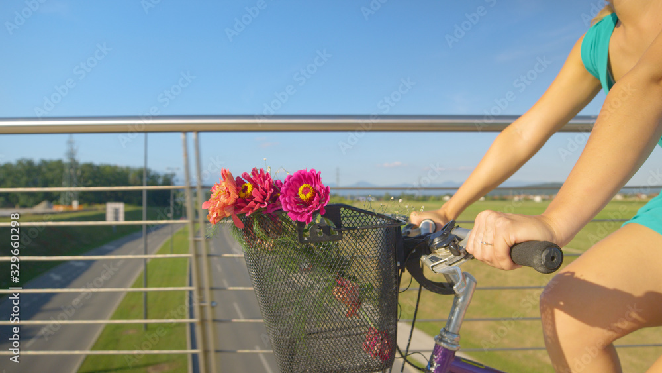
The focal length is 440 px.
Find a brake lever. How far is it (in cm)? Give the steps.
Location: (446, 248)
Edges: (431, 270), (460, 227)
Apparent span = √((460 − 431)² + (270 − 227)²) = 52 px
True span ≈ 7.6 cm
Distance = focal length × true span ÷ apparent span = 440 × 7.6 ÷ 52 = 64.3 cm
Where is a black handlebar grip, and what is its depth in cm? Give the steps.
Location: (538, 256)
Edges: (510, 251), (563, 260)
Apparent span = √((563 − 510)² + (260 − 251)²) = 54 px
True span ≈ 6.0 cm
Distance = focal length × true span ÷ apparent span = 440 × 6.0 ÷ 54 = 48.9 cm
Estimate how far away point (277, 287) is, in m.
0.683
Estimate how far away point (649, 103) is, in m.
0.565
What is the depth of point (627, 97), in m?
0.574
